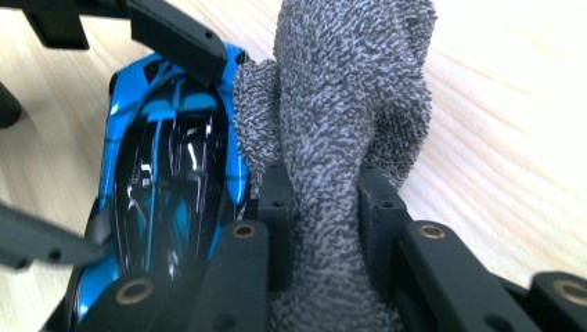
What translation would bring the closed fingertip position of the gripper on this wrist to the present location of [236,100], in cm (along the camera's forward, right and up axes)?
(1.1, -3.2, 3.3)

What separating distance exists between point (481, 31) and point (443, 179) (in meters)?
0.09

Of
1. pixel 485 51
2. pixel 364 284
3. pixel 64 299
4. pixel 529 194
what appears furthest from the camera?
pixel 485 51

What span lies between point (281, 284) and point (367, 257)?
0.068 feet

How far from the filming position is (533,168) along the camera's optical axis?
0.13 meters

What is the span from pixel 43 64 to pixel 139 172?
5.76 inches

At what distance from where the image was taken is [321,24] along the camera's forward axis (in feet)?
0.24

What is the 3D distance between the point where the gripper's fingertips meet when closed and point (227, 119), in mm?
43

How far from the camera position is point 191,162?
11.0 cm

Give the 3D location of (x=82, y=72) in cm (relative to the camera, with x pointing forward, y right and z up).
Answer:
(18.2, -12.8, 5.7)

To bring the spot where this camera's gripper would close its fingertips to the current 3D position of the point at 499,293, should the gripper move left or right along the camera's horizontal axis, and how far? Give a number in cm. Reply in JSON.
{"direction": "right", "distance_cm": 2.5}

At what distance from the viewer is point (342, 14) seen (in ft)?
0.24

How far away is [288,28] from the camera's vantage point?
0.265ft

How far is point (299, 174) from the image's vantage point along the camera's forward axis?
0.07 m

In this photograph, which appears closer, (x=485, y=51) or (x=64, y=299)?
(x=64, y=299)

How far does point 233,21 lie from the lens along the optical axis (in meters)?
0.18

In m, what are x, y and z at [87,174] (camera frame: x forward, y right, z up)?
(0.152, -0.104, -0.005)

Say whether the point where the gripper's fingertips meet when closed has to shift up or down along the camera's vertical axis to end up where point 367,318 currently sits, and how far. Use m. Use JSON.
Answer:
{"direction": "down", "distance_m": 0.026}

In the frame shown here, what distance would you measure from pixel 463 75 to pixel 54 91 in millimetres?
230

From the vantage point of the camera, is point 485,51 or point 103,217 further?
point 485,51

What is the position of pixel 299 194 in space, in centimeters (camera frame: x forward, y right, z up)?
(7.3, 0.2, -0.7)

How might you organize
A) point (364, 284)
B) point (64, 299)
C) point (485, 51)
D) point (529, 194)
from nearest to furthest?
point (364, 284) → point (64, 299) → point (529, 194) → point (485, 51)

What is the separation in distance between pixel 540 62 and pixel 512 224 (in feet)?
0.29

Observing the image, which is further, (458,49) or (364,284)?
(458,49)

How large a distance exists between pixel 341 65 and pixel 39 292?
157 mm

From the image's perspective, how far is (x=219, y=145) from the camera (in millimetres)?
112

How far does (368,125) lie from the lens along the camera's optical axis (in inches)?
3.05
